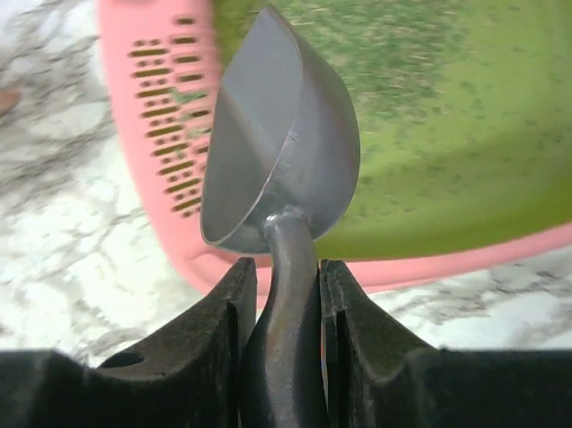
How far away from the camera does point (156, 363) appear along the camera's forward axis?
0.070 meters

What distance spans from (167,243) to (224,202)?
0.172m

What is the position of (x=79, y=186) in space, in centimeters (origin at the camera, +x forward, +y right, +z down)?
(42.8, -18.5, -2.5)

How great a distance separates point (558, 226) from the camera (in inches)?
10.23

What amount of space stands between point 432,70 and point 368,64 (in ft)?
0.173

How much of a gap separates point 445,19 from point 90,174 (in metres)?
0.330

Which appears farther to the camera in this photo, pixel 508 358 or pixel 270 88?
pixel 270 88

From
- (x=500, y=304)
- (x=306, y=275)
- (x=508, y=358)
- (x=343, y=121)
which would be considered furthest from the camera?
(x=500, y=304)

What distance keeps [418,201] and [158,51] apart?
23.5cm

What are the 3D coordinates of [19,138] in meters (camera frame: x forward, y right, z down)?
(0.425, -0.236, -0.067)

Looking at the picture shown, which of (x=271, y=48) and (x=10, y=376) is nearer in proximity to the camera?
(x=10, y=376)

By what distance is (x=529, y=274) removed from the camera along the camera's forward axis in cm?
40.2

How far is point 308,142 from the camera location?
0.145 meters

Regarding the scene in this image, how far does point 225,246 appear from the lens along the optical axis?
0.550ft

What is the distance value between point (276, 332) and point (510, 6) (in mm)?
364

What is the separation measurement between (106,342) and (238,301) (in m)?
0.398

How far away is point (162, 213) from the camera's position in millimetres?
329

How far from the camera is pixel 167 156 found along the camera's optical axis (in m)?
0.320

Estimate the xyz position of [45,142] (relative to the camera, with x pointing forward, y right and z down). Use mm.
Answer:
(423, -212, -64)

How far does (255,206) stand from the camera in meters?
0.148

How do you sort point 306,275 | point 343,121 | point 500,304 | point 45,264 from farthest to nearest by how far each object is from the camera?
point 45,264 > point 500,304 > point 343,121 > point 306,275

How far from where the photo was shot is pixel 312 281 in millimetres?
128

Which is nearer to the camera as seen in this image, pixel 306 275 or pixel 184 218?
pixel 306 275
